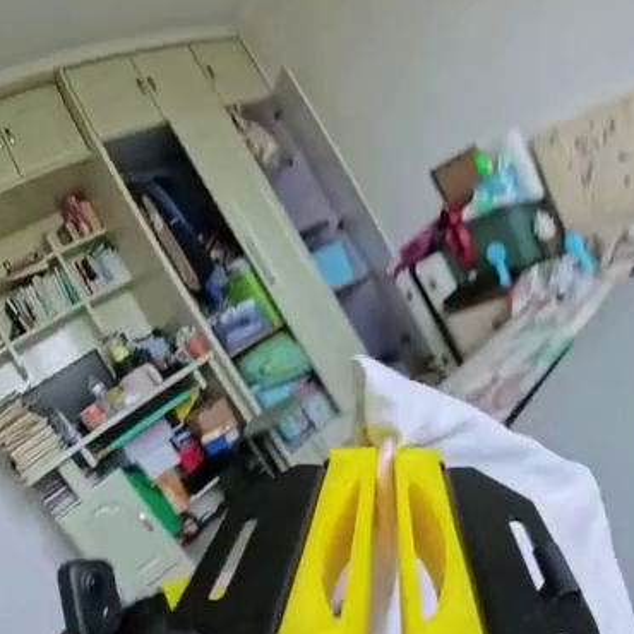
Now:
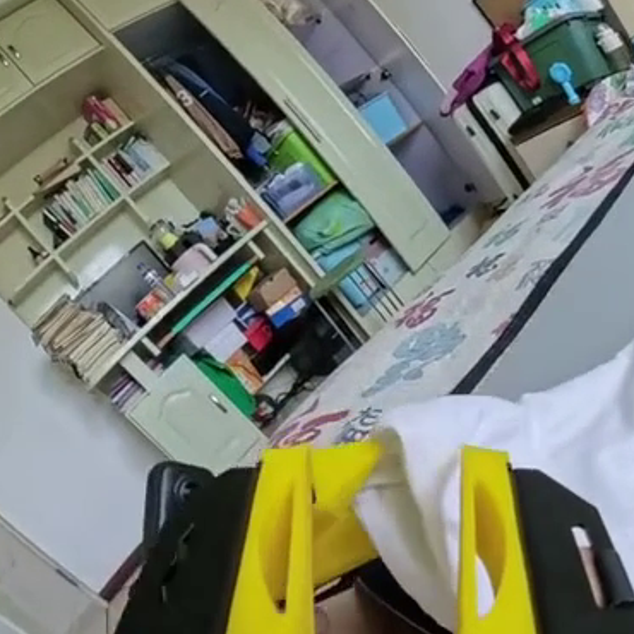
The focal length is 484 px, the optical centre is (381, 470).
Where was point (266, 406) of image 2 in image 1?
[190, 525]
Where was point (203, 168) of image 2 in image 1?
[161, 289]
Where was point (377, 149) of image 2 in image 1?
[324, 296]
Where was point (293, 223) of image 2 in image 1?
[238, 357]
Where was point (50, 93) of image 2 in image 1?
[35, 186]
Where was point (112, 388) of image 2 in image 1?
[46, 489]
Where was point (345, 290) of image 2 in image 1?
[278, 427]
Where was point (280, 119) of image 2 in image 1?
[239, 255]
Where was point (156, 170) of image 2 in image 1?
[118, 281]
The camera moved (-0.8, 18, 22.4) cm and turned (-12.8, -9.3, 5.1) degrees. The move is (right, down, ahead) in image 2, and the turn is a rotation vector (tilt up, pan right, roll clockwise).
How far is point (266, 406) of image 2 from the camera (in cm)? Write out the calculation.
In image 1: (190, 525)
Lens distortion: too large to triangulate
Estimated depth ~ 337.1 cm
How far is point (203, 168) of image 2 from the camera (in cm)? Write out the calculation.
In image 1: (161, 289)
Lens distortion: too large to triangulate
Estimated depth ~ 270.0 cm
